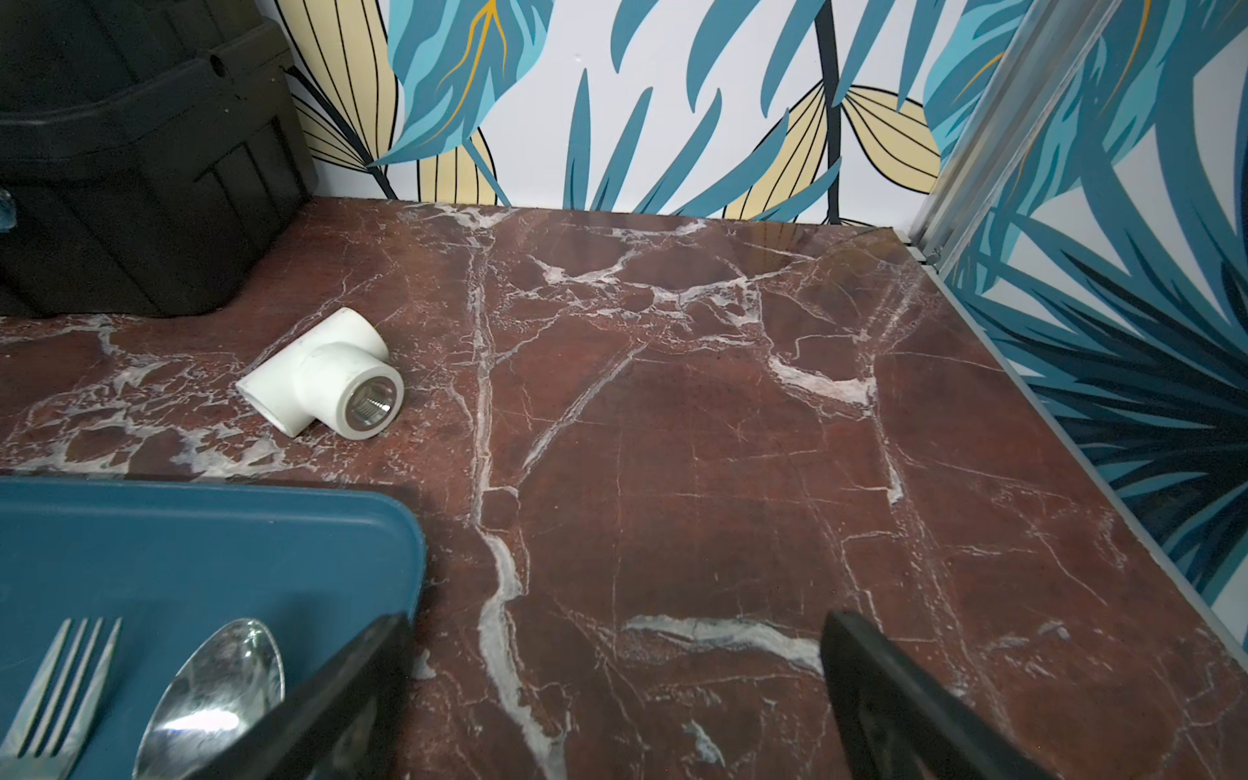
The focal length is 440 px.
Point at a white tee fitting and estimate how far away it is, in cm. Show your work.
Pixel: (327, 380)
Edges: (293, 341), (364, 438)
Span in pixels = sqrt((364 - 293)^2 + (438 - 341)^2) = 120 px
True span ≈ 5.7 cm
Distance = focal length * true span / span in pixels = 440 * 5.7 / 120 = 20.9 cm
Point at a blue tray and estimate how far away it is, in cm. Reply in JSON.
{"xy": [179, 559], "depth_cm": 17.8}
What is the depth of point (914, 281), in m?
0.348
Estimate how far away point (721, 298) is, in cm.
32.0
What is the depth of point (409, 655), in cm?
9.8
